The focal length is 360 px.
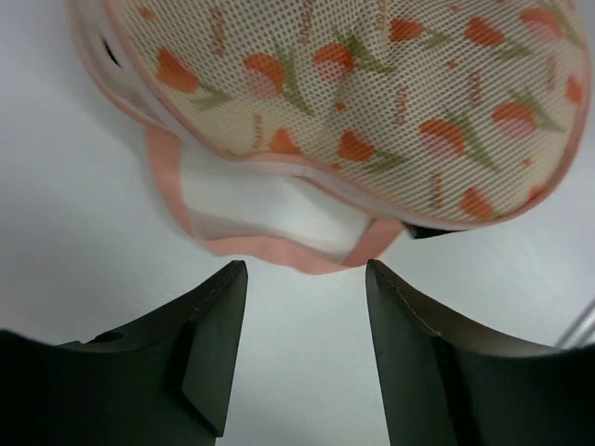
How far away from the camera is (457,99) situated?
0.706 ft

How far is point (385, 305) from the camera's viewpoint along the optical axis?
0.112 m

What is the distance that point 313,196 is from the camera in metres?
0.260

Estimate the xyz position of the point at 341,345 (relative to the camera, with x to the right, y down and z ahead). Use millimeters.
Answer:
(31, 95, 284)

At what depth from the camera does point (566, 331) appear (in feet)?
1.086

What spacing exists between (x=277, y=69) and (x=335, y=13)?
1.84 inches

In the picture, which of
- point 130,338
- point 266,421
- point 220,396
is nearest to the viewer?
point 130,338

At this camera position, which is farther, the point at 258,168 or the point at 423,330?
the point at 258,168

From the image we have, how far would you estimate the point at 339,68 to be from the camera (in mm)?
212

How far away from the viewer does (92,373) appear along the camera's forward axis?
0.048 m

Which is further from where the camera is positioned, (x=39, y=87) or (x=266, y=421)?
(x=266, y=421)

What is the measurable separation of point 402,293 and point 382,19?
0.573 ft

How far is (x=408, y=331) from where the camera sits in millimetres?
87

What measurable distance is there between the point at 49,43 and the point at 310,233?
0.654 ft

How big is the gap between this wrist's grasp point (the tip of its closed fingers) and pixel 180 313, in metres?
0.067

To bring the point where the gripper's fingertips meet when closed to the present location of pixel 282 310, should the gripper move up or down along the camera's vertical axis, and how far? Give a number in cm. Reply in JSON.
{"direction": "down", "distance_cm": 4.6}

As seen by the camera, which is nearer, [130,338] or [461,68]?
[130,338]

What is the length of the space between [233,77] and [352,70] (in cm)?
6.9

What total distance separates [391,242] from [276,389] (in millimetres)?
145

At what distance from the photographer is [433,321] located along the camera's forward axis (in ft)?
0.274

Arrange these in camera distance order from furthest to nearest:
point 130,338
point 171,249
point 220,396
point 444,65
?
point 171,249, point 444,65, point 220,396, point 130,338

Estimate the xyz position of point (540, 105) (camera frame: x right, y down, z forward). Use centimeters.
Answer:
(14.8, -7.4, 22.3)

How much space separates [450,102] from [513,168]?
0.187 feet

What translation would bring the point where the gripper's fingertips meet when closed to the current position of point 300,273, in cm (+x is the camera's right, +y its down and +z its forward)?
(-0.2, 1.8, 11.9)

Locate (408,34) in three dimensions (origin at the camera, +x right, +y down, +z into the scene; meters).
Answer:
(0.062, -0.110, 0.210)

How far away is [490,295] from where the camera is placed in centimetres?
30.7

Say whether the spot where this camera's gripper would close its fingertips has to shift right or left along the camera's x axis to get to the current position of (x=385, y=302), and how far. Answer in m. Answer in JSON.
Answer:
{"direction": "right", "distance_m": 0.025}
